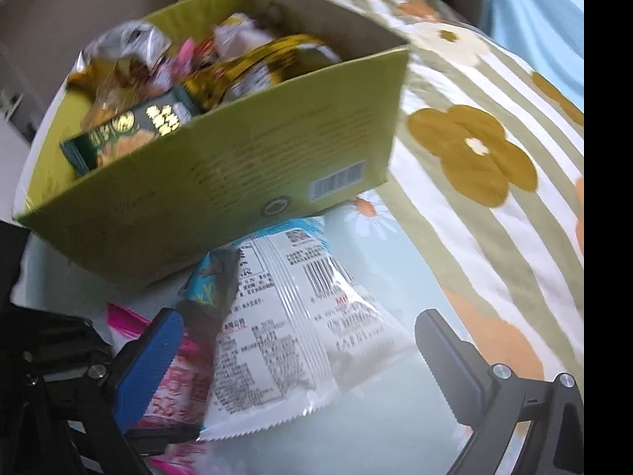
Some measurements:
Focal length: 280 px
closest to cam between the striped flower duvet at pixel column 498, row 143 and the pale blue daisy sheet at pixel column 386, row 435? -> The pale blue daisy sheet.
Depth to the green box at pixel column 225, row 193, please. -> 14.0 centimetres.
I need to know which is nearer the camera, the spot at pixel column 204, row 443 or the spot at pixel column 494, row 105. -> The spot at pixel column 204, row 443.
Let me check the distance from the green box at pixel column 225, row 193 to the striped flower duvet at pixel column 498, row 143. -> 57.2 centimetres.
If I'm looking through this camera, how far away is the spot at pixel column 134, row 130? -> 13.5 centimetres.
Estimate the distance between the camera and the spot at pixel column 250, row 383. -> 10.7 centimetres.
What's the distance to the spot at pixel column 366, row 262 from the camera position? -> 19.3 centimetres.
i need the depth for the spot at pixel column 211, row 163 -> 11.9 centimetres.
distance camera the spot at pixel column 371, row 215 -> 22.2 centimetres.
